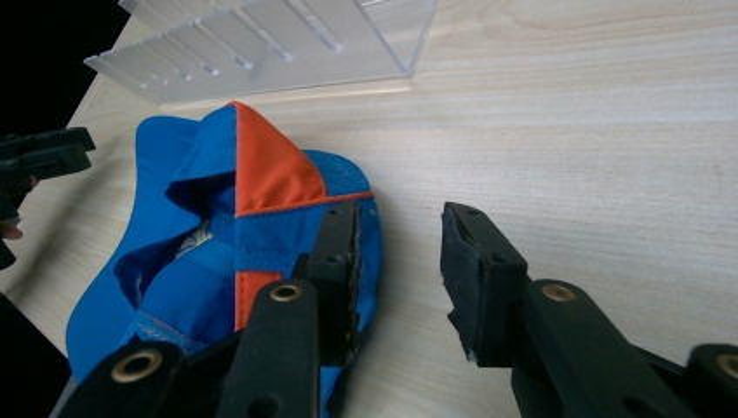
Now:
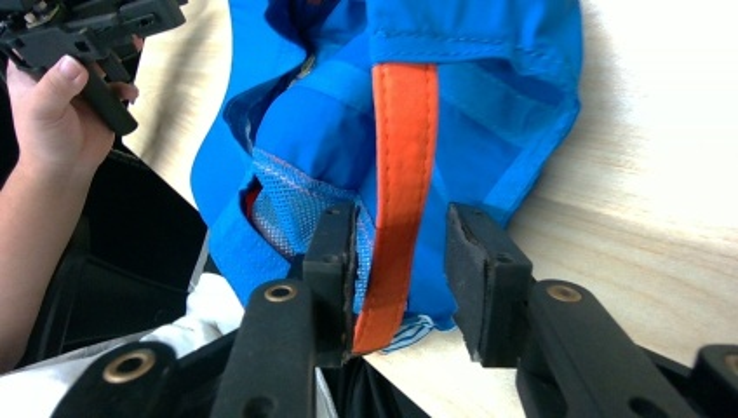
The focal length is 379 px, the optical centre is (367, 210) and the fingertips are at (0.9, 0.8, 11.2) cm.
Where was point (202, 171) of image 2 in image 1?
[81, 320]
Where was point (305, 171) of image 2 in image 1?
[184, 333]
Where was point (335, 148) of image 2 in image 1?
[212, 314]
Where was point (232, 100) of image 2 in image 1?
[125, 256]
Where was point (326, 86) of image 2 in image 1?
[209, 262]
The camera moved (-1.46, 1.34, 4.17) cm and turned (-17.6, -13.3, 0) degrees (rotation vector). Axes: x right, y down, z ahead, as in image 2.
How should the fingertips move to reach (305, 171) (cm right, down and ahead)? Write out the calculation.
Match in image 1: (184, 333)
Lens distortion: small
With the camera's turn undone = (184, 333) rotated by (17.6, 13.3, 0) degrees = (289, 208)
Shift in y = 208 - 171 = 37 px
Pixels from centre = 208 - 210 = -2 px
Depth = (focal length * move down - pixels from centre * move ahead) / shift = (379 * 1.34 - (-2) * 4.17) / 37 = (507.86 - (-8.34)) / 37 = 516.2 / 37 = 14.0 cm
Right of the camera = (x - centre x) * depth / focal length = (305 - 367) * 14.0 / 379 = -2.3 cm
Down from the camera = (y - centre y) * depth / focal length = (171 - 210) * 14.0 / 379 = -1.4 cm
Offset = (right, down, depth) - fingertips = (-2.3, -1.4, 14.0) - (0.9, 0.8, 11.2) = (-3.2, -2.2, 2.8) cm
Is that point where the fingertips would close? no
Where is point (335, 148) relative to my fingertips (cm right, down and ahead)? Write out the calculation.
Match in image 1: (212, 314)
Lens distortion: small
With the camera's turn undone = (212, 314) rotated by (17.6, 13.3, 0) degrees = (311, 192)
Shift in y = 192 - 148 = 44 px
Pixels from centre = 192 - 210 = -18 px
Depth = (focal length * move down - pixels from centre * move ahead) / shift = (379 * 1.34 - (-18) * 4.17) / 44 = (507.86 - (-75.06)) / 44 = 582.92 / 44 = 13.2 cm
Right of the camera = (x - centre x) * depth / focal length = (335 - 367) * 13.2 / 379 = -1.1 cm
Down from the camera = (y - centre y) * depth / focal length = (148 - 210) * 13.2 / 379 = -2.2 cm
Offset = (right, down, depth) - fingertips = (-1.1, -2.2, 13.2) - (0.9, 0.8, 11.2) = (-2.0, -3.0, 2.0) cm
Is that point where the fingertips would close? no
